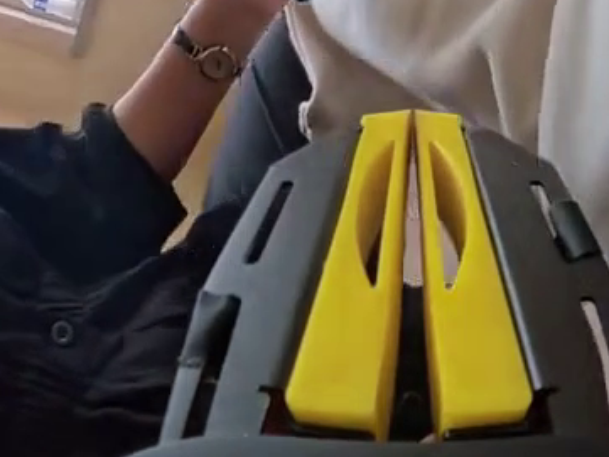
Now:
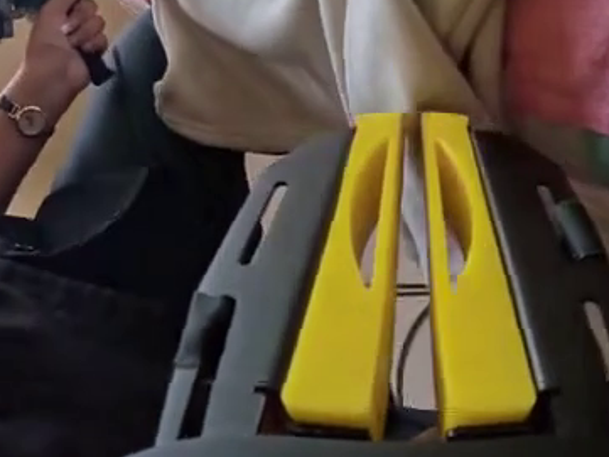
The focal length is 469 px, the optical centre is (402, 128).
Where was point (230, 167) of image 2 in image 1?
hidden
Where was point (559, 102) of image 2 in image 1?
out of view
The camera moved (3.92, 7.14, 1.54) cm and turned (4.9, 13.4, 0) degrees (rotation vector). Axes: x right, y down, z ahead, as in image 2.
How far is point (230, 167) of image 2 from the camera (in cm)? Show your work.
In image 1: hidden, so can't triangulate
Estimated depth ≈ 56.5 cm
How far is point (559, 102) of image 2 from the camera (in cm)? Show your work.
In image 1: out of view, so can't triangulate
Estimated depth ≈ 20.8 cm
